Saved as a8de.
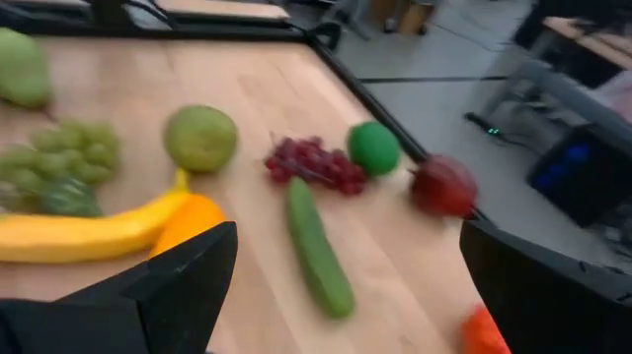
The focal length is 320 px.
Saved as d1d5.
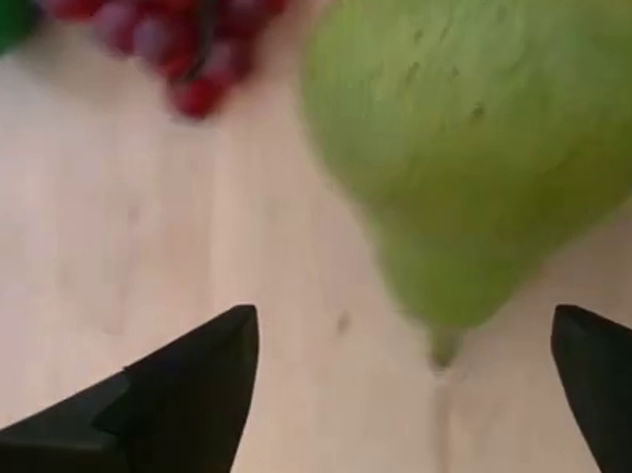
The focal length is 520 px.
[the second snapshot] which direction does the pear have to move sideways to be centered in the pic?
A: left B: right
A
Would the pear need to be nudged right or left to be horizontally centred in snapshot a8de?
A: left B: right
B
